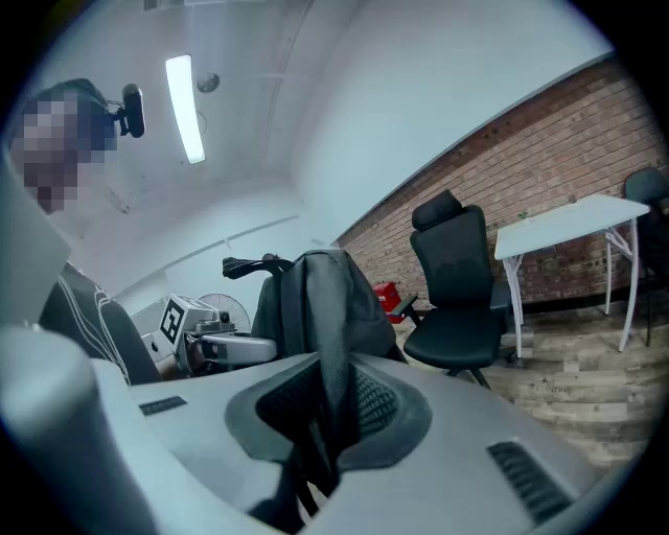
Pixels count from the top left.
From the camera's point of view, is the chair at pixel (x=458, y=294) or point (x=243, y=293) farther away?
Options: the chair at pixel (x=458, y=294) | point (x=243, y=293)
point (x=243, y=293)
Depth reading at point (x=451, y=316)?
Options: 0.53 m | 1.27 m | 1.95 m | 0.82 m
0.82 m
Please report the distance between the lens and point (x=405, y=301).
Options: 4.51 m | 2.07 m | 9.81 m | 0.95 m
0.95 m
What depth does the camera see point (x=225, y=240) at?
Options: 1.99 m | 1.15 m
1.99 m
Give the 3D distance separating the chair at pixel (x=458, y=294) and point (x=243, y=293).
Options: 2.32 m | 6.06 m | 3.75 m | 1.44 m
2.32 m
